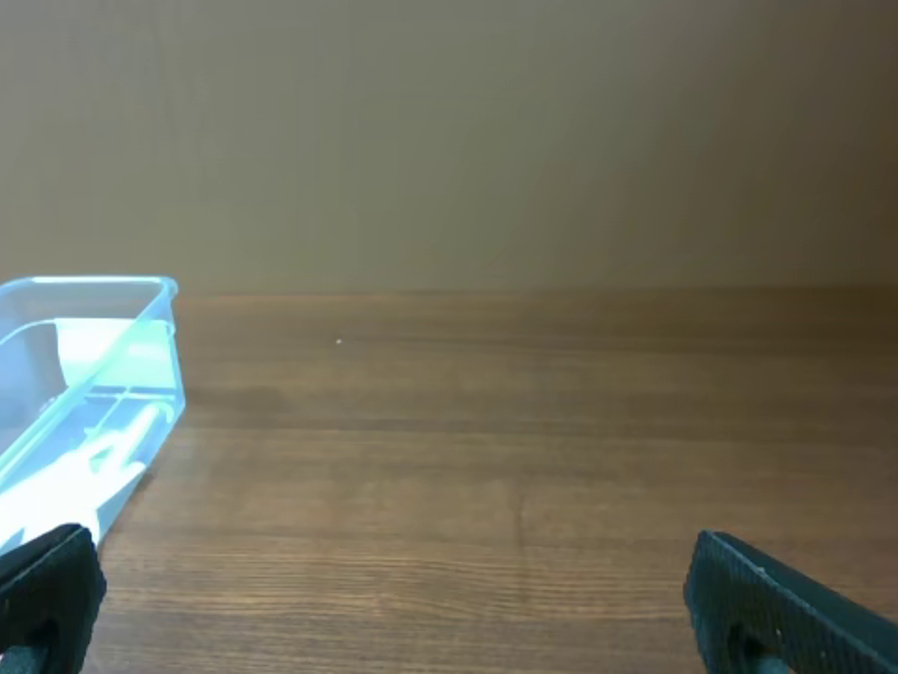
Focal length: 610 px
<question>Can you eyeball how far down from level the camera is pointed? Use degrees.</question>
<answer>About 29°</answer>
